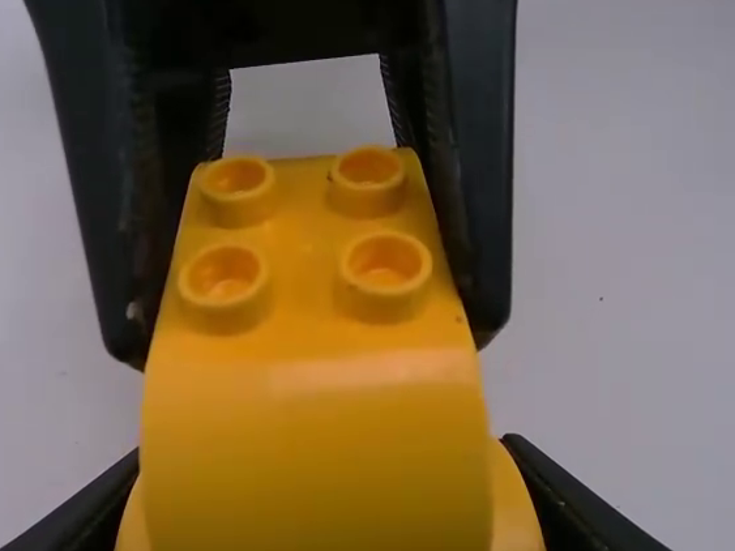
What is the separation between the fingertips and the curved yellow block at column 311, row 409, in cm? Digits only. 4.7
